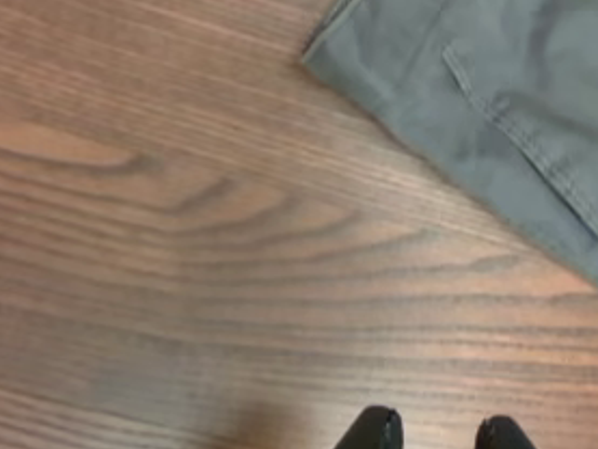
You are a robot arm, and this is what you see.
For this image, determine the depth of the spot at pixel (113, 121). Roughly is fine. Answer in a sentence. -> The camera is separated from the spot at pixel (113, 121) by 328 mm.
What's the camera's distance to the spot at pixel (191, 201)? Roughly is fine. Answer in a sentence. -> Along the camera's viewing axis, the spot at pixel (191, 201) is 331 mm out.
What's the range from the camera to the spot at pixel (208, 288)? Roughly is fine. Answer in a sentence. -> The picture puts the spot at pixel (208, 288) at a depth of 337 mm.
Give the depth of the spot at pixel (538, 273) relative to the camera. Roughly is fine. Answer in a sentence. -> Looking through the camera, the spot at pixel (538, 273) is about 327 mm away.
How far apart, point to point, are the spot at pixel (191, 201) and the spot at pixel (121, 266)? Roughly is fine. Answer in a sentence. -> From the spot at pixel (191, 201) to the spot at pixel (121, 266) it is 42 mm.
